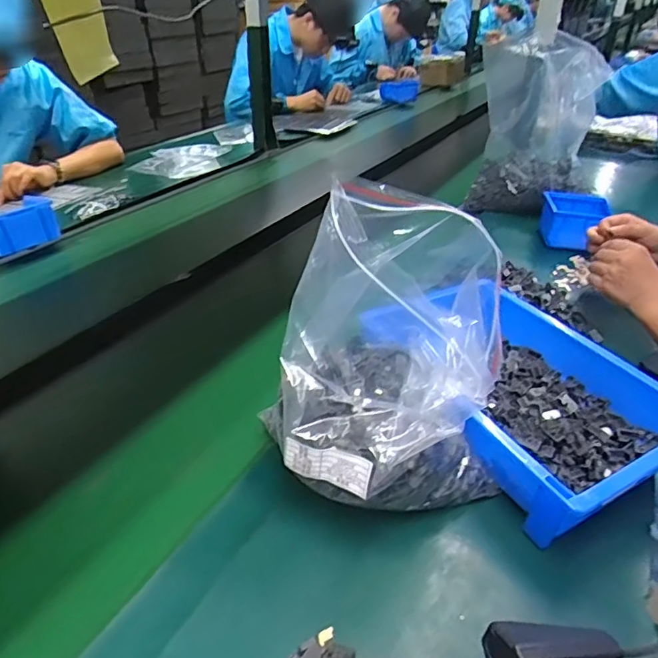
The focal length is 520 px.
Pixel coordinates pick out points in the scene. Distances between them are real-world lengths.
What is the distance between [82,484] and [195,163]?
1.07 m

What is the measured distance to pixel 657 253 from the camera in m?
0.83

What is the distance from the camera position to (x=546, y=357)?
2.082ft

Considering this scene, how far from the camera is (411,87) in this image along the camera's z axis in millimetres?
2268

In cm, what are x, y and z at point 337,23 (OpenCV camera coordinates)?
(3.2, -118.1, 202.3)

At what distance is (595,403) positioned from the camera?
22.51 inches

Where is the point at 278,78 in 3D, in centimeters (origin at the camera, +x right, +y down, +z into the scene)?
(-21.0, -104.6, 218.7)

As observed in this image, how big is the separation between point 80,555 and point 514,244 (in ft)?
3.19

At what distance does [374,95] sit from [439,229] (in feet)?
7.10

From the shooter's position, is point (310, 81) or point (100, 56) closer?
point (100, 56)

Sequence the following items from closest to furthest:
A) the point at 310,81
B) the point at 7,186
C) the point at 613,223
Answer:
1. the point at 613,223
2. the point at 7,186
3. the point at 310,81

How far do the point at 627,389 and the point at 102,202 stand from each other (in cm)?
104.5

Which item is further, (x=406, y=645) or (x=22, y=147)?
(x=22, y=147)

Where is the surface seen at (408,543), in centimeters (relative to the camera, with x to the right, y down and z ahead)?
(6.7, 18.0, 43.7)

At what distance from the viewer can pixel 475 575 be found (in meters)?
0.42

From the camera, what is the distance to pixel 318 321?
435 millimetres

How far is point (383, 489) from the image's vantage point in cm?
41.4

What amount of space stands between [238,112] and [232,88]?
0.357ft

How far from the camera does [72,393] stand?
0.64m

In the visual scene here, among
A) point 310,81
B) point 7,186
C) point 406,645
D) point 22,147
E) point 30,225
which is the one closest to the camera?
point 406,645

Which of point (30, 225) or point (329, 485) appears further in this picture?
point (30, 225)

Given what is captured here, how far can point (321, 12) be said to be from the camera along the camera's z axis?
77.78 inches

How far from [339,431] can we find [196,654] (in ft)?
0.59
